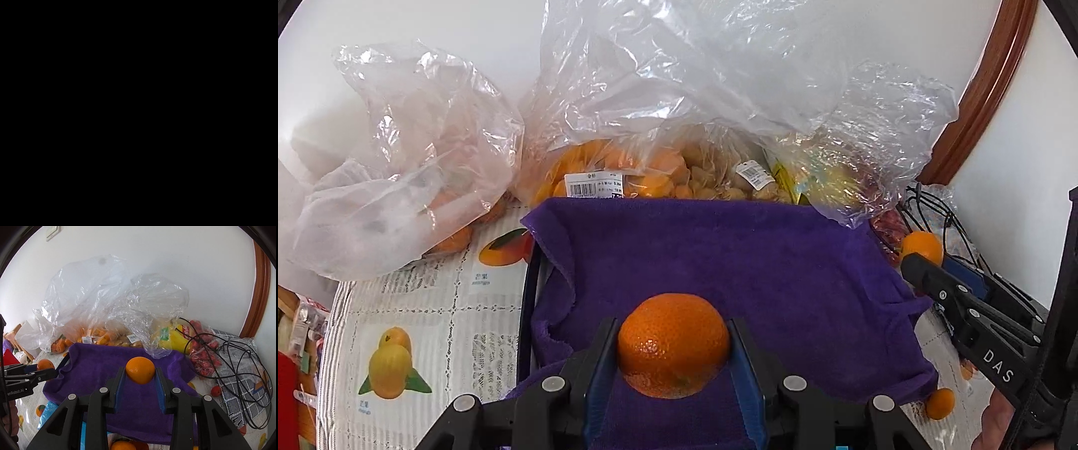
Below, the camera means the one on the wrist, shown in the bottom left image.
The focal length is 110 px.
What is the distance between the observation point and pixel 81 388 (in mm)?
222

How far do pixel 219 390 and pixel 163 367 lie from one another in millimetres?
157

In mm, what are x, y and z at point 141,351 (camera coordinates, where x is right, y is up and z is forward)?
(4, -21, 279)

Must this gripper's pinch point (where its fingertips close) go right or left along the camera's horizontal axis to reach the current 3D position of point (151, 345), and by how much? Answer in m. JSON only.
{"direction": "right", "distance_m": 0.024}

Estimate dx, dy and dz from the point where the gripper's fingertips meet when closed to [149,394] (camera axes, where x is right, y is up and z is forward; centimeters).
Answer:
(2.0, -7.5, 8.3)

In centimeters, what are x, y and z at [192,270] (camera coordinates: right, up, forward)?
(16.0, 22.2, 23.9)

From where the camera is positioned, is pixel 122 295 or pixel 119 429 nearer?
pixel 119 429

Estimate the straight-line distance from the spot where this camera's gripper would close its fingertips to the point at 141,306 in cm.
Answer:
11.0

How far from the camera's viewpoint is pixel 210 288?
0.26m

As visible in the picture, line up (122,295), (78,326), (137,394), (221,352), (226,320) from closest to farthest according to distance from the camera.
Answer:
(122,295) < (137,394) < (221,352) < (78,326) < (226,320)

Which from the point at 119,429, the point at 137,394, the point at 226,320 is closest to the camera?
the point at 119,429

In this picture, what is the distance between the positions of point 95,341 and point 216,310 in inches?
17.19

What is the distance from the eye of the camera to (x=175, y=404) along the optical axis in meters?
0.07

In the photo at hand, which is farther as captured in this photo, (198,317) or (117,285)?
(198,317)

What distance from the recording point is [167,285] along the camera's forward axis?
134mm

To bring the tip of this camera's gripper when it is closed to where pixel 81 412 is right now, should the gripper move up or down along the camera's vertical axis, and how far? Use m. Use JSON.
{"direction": "down", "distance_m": 0.019}

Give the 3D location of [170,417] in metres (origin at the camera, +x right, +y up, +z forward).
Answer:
(0.059, -0.143, 0.161)

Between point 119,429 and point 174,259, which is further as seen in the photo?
point 174,259

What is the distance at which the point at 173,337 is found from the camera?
0.935 ft

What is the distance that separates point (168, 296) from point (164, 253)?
0.638 ft

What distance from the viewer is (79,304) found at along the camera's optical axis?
20.2 centimetres

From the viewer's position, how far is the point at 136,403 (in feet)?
0.65

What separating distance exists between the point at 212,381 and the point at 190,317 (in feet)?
0.77

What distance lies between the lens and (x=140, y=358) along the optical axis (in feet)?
0.38

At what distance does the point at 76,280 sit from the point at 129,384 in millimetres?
274

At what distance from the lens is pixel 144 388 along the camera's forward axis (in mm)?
223

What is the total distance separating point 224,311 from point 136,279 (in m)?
0.38
